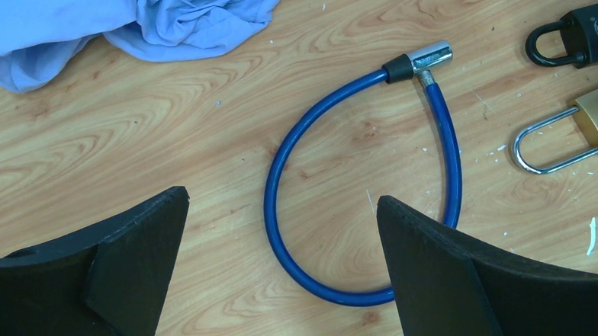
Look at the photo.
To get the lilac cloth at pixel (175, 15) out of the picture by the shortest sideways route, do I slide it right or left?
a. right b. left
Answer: b
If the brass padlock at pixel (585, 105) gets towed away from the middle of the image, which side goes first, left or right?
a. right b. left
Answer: a
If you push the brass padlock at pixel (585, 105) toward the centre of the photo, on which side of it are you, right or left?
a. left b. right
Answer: b
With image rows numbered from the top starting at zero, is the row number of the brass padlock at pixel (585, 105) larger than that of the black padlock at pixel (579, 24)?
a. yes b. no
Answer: a
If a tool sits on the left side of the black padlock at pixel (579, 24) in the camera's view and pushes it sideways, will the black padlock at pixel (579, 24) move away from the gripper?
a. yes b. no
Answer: a
